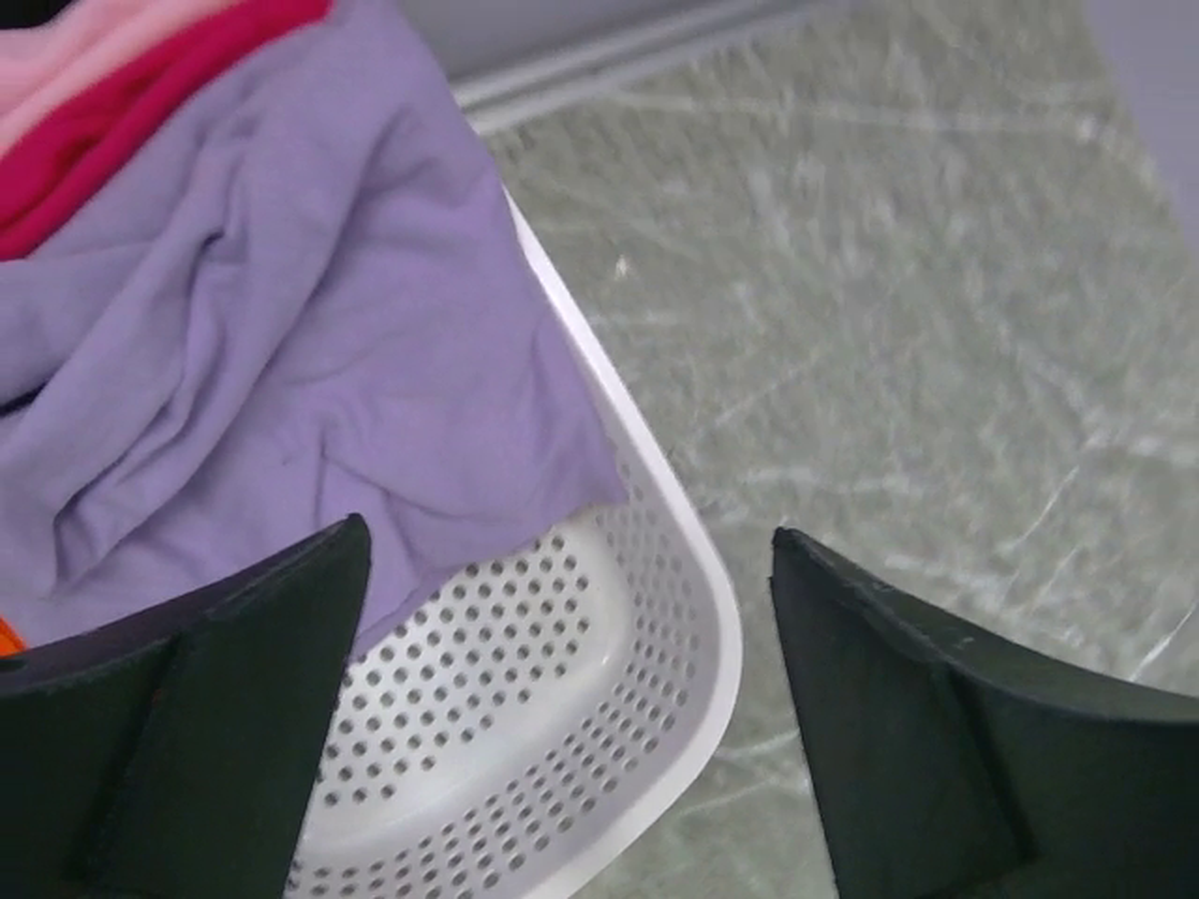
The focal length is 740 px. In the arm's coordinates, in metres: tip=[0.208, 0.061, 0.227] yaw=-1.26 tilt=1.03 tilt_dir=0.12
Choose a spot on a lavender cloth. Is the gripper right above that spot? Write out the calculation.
Lavender cloth: pixel (222, 323)
Going straight down, the gripper lands at: (461, 538)
Offset right in the picture ≈ -0.085 m
Offset up in the picture ≈ 0.065 m
Picture right, in the arm's axes = (cos(yaw), sin(yaw)) = (cos(-1.26), sin(-1.26)) = (0.306, -0.952)
Picture up, in the arm's axes = (-sin(yaw), cos(yaw)) = (0.952, 0.306)
Move = offset right × picture right + offset up × picture up = -0.085 × (0.306, -0.952) + 0.065 × (0.952, 0.306) = (0.036, 0.101) m
Target = tip + move = (0.208, 0.061) + (0.036, 0.101) = (0.244, 0.162) m
Distance to move = √(0.036² + 0.101²) = 0.107 m
Lined up (within 0.02 m)? 0.107 ≥ 0.02, so no
